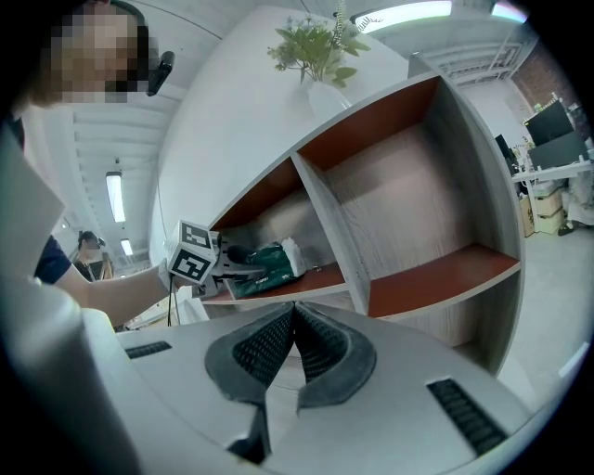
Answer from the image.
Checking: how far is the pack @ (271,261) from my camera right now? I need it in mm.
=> 302
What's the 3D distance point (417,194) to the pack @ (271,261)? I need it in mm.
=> 330
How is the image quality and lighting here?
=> The room is brightly lit and the view is fairly clear, with strong fisheye distortion and dark corners.
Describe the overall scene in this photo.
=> A gripper points toward a grey wood-look shelf unit with reddish-brown shelf boards, in a room with white walls and ceiling lights. A second gripper with black-and-white markers on a cube reaches into the shelf by a dark green item, and a person with a blurred face is at the left. A plant in a white vase stands on top of the unit, and monitors and boxes are visible in the background on the right.
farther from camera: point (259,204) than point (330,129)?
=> Yep.
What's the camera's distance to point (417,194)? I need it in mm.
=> 218
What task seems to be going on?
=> Someone appears to be using a hand-held gripper to place a dark green item on a shelf or take it off.
